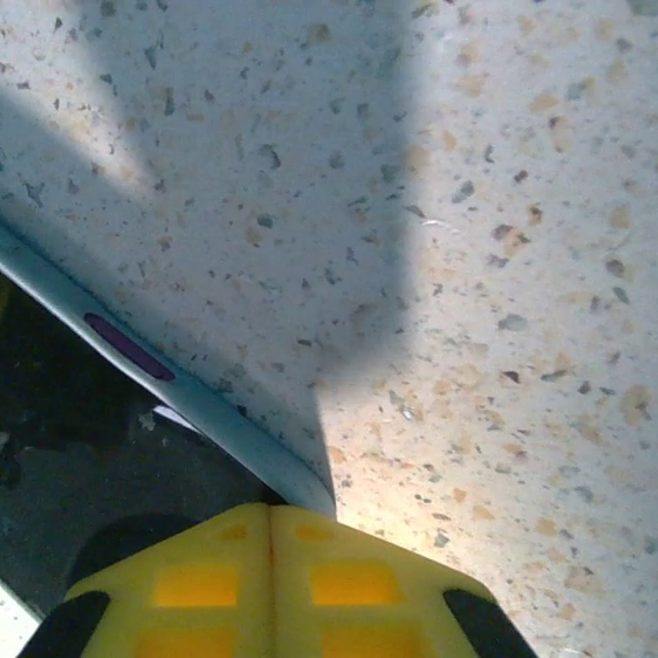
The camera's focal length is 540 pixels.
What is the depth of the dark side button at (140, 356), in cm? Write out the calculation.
True span ≈ 2.2 cm
Opposite edges: (85, 314), (170, 380)
Span in the image = √((170 − 85)² + (380 − 314)²) = 108 px
Distance = focal length × true span ÷ span in the image = 540 × 2.2 ÷ 108 = 11.0 cm
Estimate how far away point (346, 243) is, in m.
0.087
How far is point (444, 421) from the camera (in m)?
0.086
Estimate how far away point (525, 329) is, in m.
0.079
